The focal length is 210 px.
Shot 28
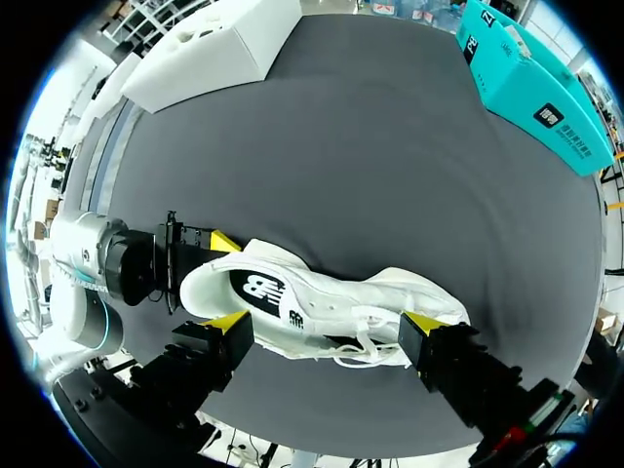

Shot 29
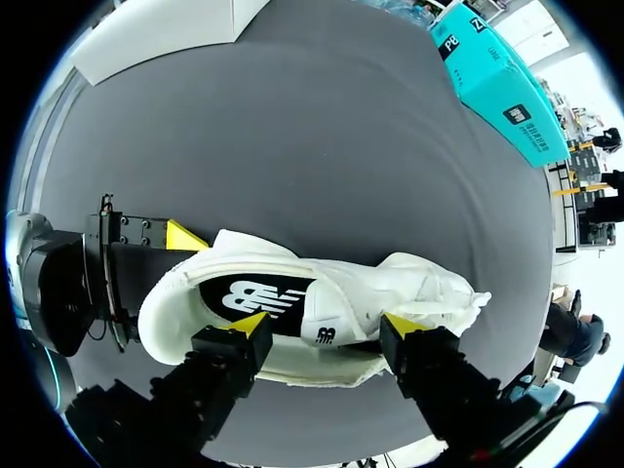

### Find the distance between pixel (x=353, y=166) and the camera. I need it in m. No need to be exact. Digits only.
0.20

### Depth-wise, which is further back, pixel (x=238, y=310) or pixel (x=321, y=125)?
pixel (x=321, y=125)

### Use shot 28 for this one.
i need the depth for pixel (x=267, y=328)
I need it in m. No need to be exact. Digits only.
0.20

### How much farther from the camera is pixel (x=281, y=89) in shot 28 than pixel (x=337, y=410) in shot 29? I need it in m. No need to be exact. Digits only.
0.07

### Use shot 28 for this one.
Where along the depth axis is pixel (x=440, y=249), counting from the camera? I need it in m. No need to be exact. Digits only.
0.23

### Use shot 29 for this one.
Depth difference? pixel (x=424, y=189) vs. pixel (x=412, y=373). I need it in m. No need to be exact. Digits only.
0.16

